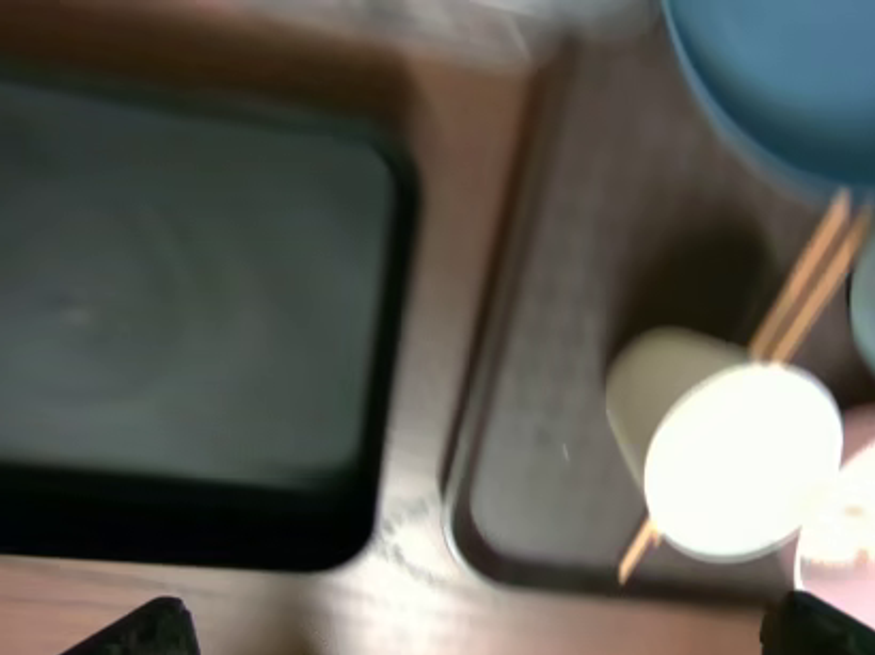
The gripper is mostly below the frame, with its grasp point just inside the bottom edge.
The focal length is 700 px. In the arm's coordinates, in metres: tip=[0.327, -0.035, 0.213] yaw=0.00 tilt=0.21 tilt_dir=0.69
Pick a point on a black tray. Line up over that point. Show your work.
Black tray: pixel (86, 321)
Where the gripper would land: (390, 303)
Gap right in the picture: about -0.126 m
Gap up in the picture: about -0.005 m
Picture right, in the arm's axes = (cos(yaw), sin(yaw)) = (cos(0.00), sin(0.00)) = (1.000, 0.000)
Picture up, in the arm's axes = (-sin(yaw), cos(yaw)) = (0.000, 1.000)
Move = gap right * picture right + gap up * picture up = -0.126 * (1.000, 0.000) + (-0.005) * (0.000, 1.000) = (-0.126, -0.005) m
Target = tip + move = (0.327, -0.035) + (-0.126, -0.005) = (0.201, -0.040) m
Distance to move = sqrt((-0.126)^2 + (-0.005)^2) = 0.126 m
Lined up before moving (within 0.02 m)? 0.126 >= 0.02, so no
